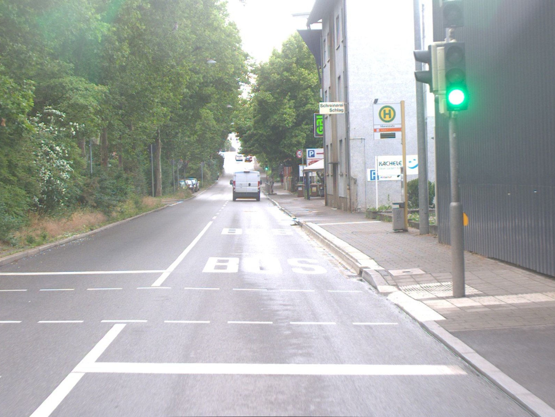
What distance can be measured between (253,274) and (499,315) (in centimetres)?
742

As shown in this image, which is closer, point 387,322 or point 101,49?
point 387,322

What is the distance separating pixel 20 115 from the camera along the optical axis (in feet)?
85.7

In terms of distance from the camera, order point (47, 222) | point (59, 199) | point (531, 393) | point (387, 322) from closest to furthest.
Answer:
point (531, 393), point (387, 322), point (47, 222), point (59, 199)

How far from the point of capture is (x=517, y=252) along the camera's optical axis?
19.1m

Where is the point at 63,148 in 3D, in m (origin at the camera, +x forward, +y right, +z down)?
(32.87, -5.93, -1.64)

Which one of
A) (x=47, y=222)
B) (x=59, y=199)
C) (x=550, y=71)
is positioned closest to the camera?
(x=550, y=71)

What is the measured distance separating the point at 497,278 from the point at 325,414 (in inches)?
381

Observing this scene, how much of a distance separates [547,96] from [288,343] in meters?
7.13

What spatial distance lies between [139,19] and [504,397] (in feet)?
104

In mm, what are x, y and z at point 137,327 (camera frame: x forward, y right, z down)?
(12765, -1502, 1269)

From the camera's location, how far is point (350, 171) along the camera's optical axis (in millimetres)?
56480

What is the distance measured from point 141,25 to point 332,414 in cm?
3219

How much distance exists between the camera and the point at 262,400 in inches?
340

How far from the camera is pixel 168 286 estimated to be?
1734 centimetres

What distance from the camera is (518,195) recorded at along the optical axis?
61.1 feet

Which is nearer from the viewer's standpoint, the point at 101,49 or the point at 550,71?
the point at 550,71

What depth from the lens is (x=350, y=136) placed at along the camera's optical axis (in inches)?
2206

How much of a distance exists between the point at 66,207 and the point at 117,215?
913 cm

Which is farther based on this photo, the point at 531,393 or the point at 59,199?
the point at 59,199

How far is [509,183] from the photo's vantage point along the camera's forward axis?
19.6m

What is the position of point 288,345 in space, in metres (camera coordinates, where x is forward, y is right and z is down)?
(11.49, 0.11, 1.31)

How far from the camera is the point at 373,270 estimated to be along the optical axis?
19.9 metres
